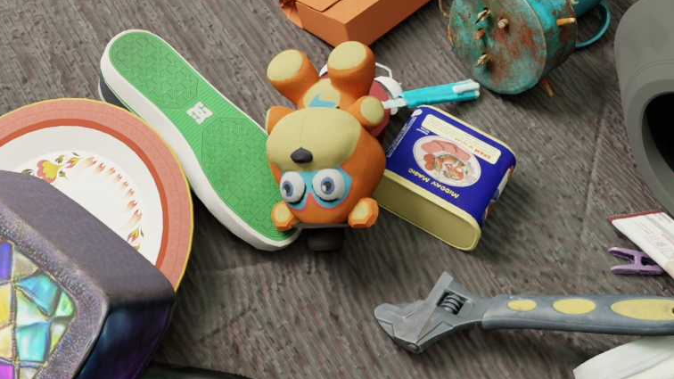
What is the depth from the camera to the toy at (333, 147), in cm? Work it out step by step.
Opposite edges: (349, 40), (356, 228)
Physical size across the view ~ 16.0 cm
Size in pixels = sqrt((356 - 349)**2 + (228 - 40)**2) = 188 px
Focal length ~ 820 px
Distance = focal length * physical size / size in pixels = 820 * 16.0 / 188 = 69.8 cm
